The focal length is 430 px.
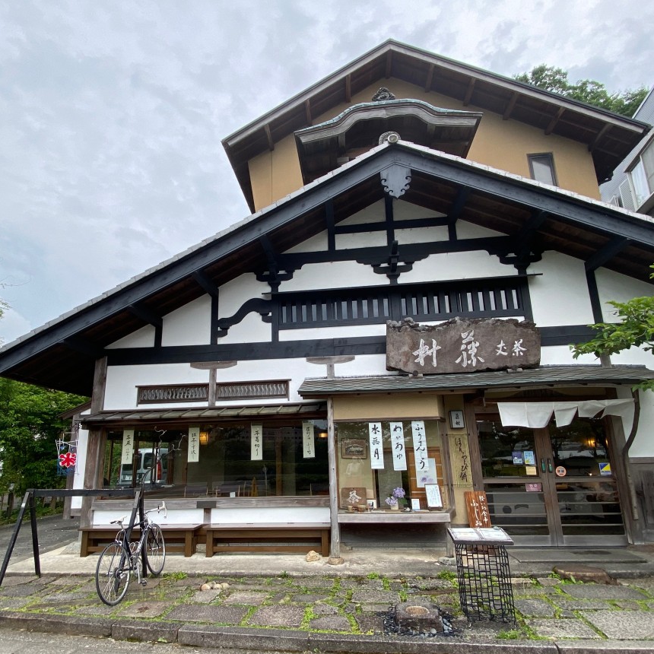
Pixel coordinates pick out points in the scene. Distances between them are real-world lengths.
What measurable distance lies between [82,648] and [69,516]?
11.1 metres

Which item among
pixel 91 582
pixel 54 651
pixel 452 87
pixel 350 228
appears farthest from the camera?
pixel 452 87

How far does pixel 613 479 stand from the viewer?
8.21 meters

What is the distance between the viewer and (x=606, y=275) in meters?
9.10

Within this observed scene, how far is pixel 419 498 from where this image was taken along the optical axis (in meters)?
7.87

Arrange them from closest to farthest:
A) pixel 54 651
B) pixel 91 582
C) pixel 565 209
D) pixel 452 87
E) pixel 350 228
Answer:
pixel 54 651, pixel 91 582, pixel 565 209, pixel 350 228, pixel 452 87

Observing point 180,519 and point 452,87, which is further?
point 452,87

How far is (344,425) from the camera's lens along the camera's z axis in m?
8.12

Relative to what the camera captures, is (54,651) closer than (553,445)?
Yes

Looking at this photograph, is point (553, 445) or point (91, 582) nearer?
point (91, 582)

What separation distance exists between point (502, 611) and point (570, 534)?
426 cm

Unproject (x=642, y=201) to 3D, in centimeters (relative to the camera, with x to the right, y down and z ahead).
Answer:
(1055, -418, 1524)

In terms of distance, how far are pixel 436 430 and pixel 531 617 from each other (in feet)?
11.9

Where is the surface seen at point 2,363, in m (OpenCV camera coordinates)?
(-6.10, 0.69, 7.65)

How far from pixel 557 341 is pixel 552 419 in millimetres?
1538

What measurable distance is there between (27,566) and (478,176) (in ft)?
35.5

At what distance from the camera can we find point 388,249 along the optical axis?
944cm

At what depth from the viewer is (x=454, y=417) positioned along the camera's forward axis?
28.0ft

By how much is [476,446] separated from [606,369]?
2678 millimetres

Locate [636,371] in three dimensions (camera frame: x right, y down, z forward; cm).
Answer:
(548, 81, 788)

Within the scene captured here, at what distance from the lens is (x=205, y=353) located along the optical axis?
897 centimetres

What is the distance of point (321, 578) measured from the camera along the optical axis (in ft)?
20.8

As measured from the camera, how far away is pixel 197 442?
28.3 feet
